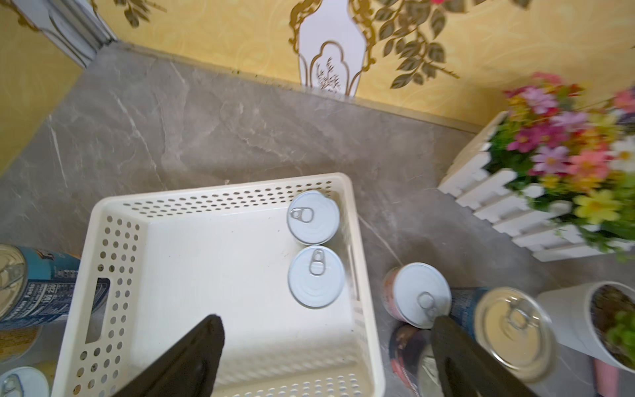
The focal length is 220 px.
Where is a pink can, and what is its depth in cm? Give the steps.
Position in the image: (415, 296)
Endpoints: (406, 321), (429, 265)
Span in pixels = √((429 - 406)² + (321 - 265)²) = 61 px
Real span ≈ 7.3 cm
Distance = focal length · real span / span in pixels = 220 · 7.3 / 61 = 26.3 cm
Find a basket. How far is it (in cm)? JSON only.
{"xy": [192, 252], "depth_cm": 34.4}
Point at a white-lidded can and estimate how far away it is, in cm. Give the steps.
Position in the image: (314, 211)
Endpoints: (289, 205), (336, 232)
Span in pixels = √((336 - 289)² + (232 - 205)²) = 54 px
Real span ≈ 7.3 cm
Distance = focal length · real span / span in pixels = 220 · 7.3 / 54 = 29.7 cm
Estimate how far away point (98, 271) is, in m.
0.273
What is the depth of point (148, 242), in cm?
34.5
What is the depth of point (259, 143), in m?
0.417
